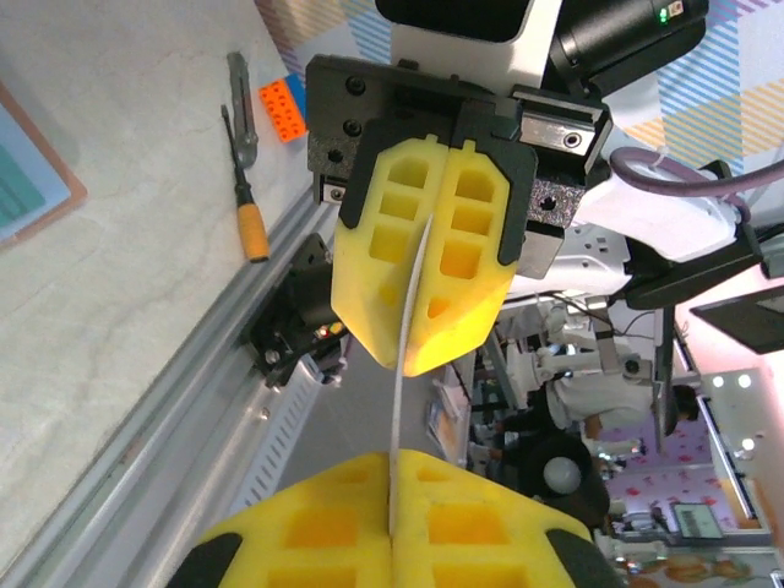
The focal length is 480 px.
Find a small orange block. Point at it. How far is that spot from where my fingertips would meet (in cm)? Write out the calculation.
Where the fingertips would meet: pixel (389, 477), depth ≈ 9.3 cm
Small orange block: pixel (284, 108), depth ≈ 54.6 cm
Forward = object depth - fingertip depth = 54.6 - 9.3 = 45.3 cm
Right of the fingertips ≈ -11.5 cm
Down from the fingertips ≈ -24.8 cm
Distance = √(forward² + right² + down²) = √(45.3² + (-11.5)² + (-24.8)²) = 52.9 cm
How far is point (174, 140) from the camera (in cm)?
40.4
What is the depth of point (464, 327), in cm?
12.7
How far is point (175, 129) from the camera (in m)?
0.409
